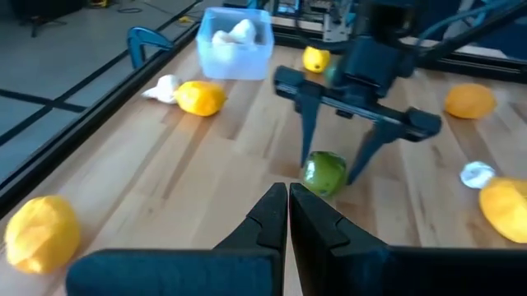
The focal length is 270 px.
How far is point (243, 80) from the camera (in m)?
0.473
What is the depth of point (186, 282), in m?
0.036
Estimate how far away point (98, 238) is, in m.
0.248
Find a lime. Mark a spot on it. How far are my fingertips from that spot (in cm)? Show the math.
Where the fingertips would meet: at (289, 196), depth ≈ 11.0 cm
Lime: at (323, 173), depth ≈ 27.7 cm
Ahead = object depth − fingertip depth = 27.7 − 11.0 = 16.7 cm
Right of the fingertips ≈ 5.0 cm
Down from the fingertips ≈ 0.6 cm
Total distance = √(ahead² + right² + down²) = √(16.7² + 5.0² + 0.6²) = 17.4 cm
